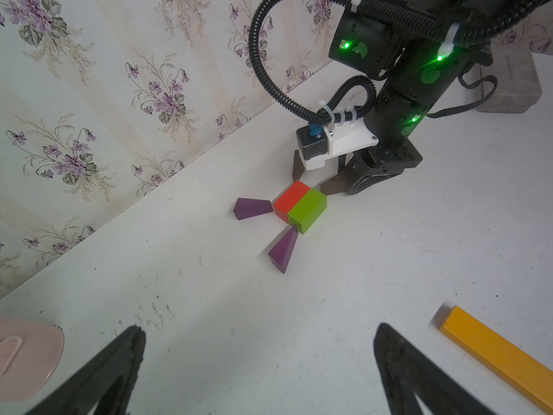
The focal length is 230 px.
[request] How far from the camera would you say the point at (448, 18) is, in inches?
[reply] 7.6 inches.
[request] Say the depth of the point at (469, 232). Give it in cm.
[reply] 32.3 centimeters.
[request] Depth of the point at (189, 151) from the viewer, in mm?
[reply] 542 millimeters.
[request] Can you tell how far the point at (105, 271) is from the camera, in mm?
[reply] 393 millimeters.
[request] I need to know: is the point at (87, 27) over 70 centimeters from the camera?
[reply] No.
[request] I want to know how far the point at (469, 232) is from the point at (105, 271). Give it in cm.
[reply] 56.2 centimeters.
